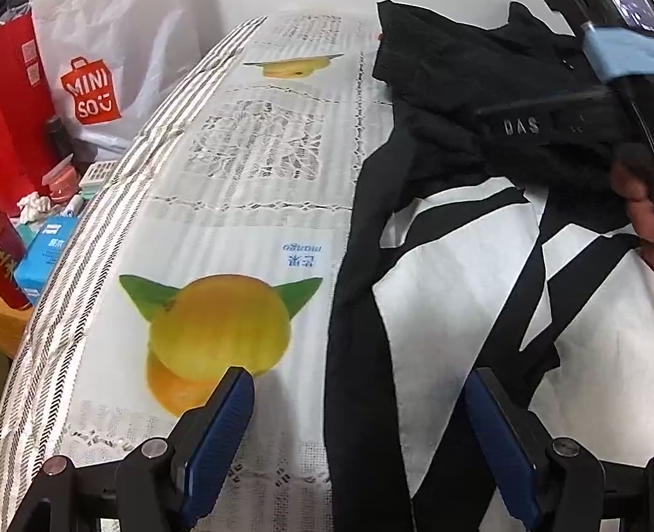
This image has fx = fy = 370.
Between the surface at (92,248) and the surface at (228,17), which is further from where the shot was taken?

The surface at (228,17)

The surface at (306,345) is how far from the camera (cm)? A rough figure will do.

14 centimeters

what depth is the surface at (249,62) at
Answer in cm. A rough figure will do.

31 centimeters

